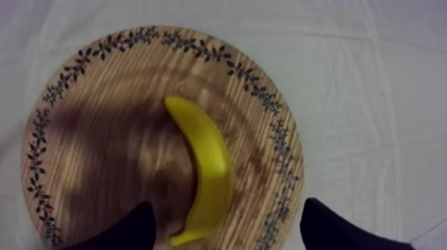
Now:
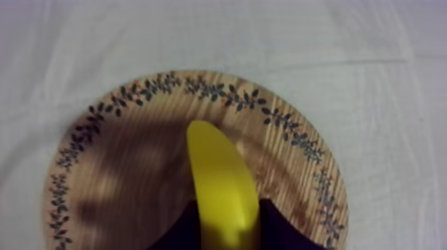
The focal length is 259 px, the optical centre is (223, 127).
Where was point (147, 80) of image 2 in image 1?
[131, 32]
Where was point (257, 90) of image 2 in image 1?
[224, 46]
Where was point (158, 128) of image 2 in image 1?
[135, 71]
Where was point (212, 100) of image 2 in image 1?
[184, 51]
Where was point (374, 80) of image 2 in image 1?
[337, 52]
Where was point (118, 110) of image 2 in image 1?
[103, 54]
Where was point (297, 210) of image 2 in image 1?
[254, 156]
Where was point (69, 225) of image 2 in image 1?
[46, 156]
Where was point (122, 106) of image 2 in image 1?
[106, 51]
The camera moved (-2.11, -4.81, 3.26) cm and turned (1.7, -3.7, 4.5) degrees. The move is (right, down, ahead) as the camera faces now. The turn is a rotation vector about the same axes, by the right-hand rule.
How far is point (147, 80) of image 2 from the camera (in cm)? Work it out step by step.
Same point in image 1: (131, 32)
Lens distortion: too large to triangulate
Depth by eye ≈ 25.3 cm
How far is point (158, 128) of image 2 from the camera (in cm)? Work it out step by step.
Same point in image 1: (135, 71)
Lens distortion: too large to triangulate
Depth by eye ≈ 24.9 cm
